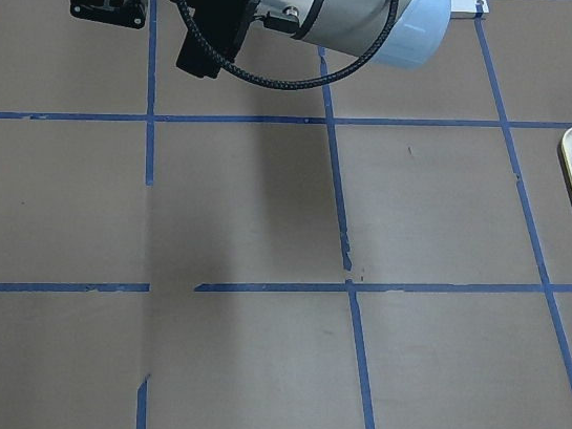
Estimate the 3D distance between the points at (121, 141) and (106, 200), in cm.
8.9
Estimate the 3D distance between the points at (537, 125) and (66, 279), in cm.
65.6
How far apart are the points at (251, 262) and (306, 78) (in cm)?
29.1
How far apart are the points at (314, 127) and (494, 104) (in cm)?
25.5
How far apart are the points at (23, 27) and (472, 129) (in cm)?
63.7
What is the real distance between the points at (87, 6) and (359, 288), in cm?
48.1
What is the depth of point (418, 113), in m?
0.99
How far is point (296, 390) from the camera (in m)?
0.80
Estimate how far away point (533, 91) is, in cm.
102.3
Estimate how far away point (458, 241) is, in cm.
90.2
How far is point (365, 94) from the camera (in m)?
1.00
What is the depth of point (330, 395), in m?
0.80
